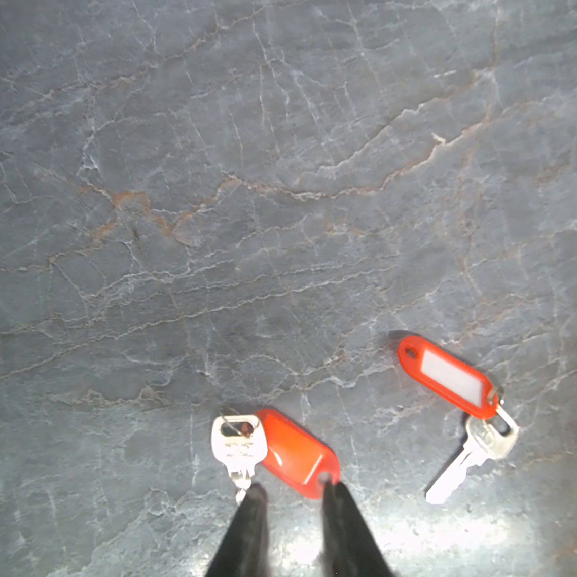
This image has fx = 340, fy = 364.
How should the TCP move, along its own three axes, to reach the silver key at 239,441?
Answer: 1.0 inches to the left, 1.2 inches down, 1.8 inches forward
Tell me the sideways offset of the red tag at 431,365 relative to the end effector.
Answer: 2.4 inches to the right
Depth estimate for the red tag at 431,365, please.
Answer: 6.0 inches
